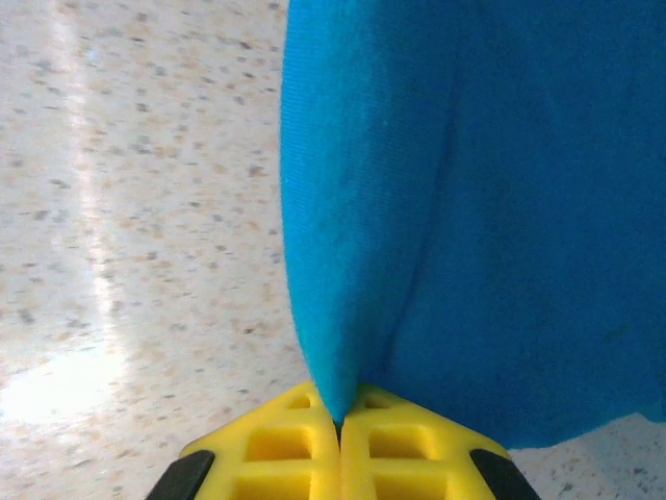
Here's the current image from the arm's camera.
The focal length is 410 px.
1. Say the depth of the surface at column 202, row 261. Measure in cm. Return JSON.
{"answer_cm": 13.6}
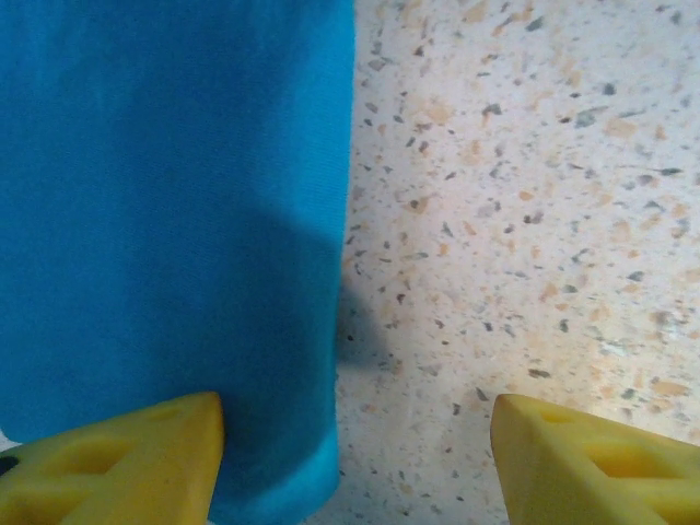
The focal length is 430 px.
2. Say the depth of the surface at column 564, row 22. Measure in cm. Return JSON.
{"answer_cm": 8.0}
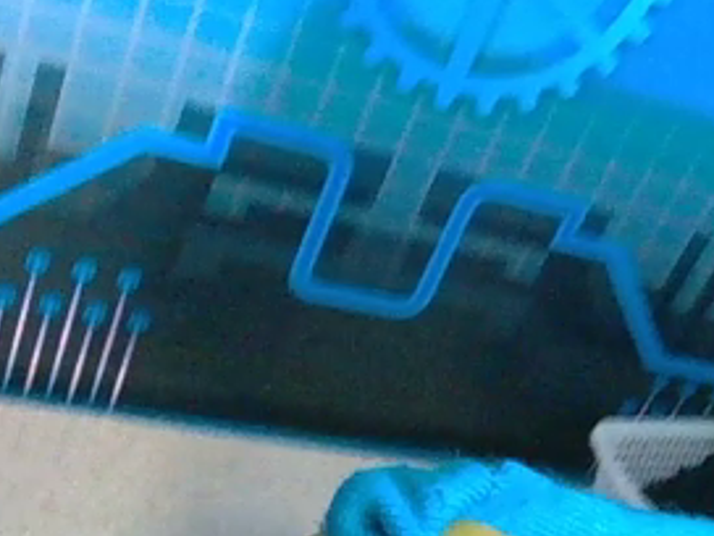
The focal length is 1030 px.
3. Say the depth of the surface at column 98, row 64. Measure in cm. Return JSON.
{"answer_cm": 74.2}
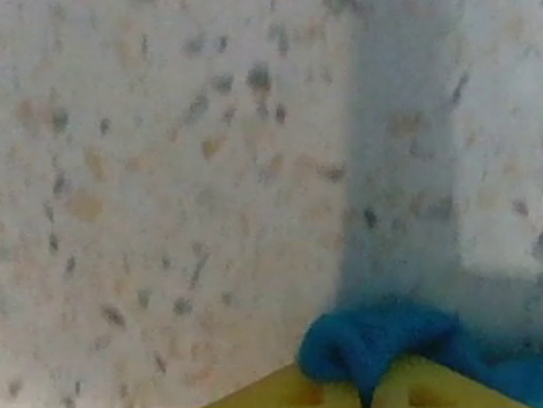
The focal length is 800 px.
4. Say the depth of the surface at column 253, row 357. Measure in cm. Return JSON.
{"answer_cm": 9.8}
